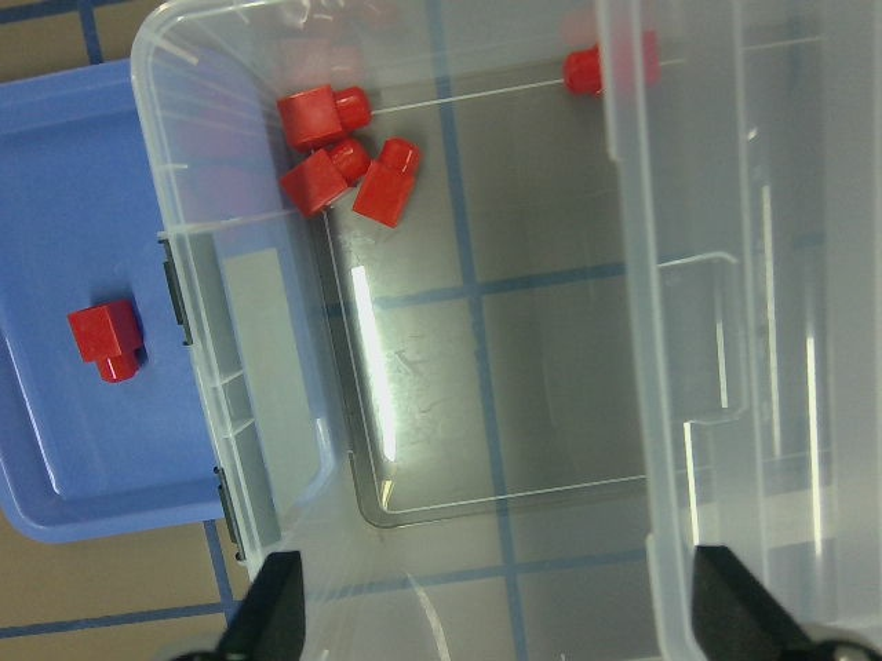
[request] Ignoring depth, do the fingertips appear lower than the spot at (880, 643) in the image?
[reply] No.
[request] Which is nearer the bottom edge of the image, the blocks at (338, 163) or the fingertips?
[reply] The fingertips are nearer the bottom of the image than the blocks at (338, 163).
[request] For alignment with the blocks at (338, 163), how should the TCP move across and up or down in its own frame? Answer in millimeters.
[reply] It's 85 millimeters left and 139 millimeters up in the gripper's frame.
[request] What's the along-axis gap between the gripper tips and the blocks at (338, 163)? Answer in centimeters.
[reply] About 27.7 centimeters, forward only.
